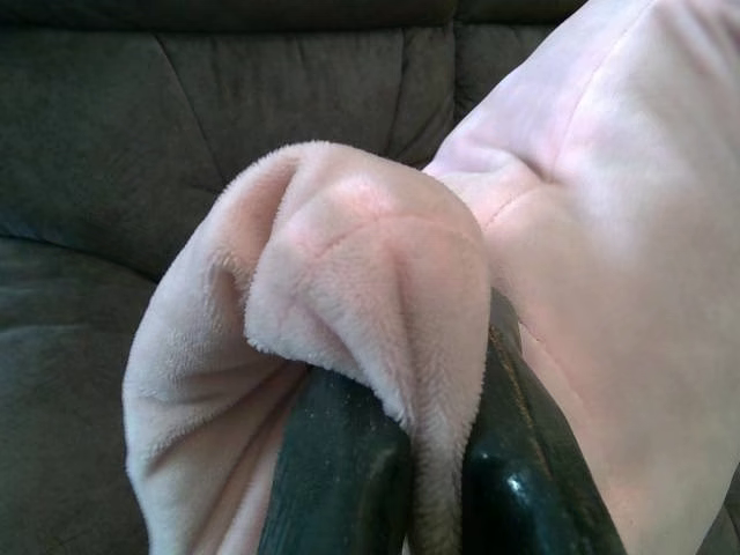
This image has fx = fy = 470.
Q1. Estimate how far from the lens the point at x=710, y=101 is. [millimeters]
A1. Approximately 153 millimeters

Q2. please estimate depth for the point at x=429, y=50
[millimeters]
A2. Approximately 683 millimeters

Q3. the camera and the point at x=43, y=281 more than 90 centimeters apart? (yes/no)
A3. No

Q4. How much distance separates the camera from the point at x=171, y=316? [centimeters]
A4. Approximately 7.6 centimeters

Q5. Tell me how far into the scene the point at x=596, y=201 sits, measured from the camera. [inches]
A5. Approximately 4.8 inches

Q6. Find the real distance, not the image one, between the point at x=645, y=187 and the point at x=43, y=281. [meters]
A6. Approximately 0.518 meters

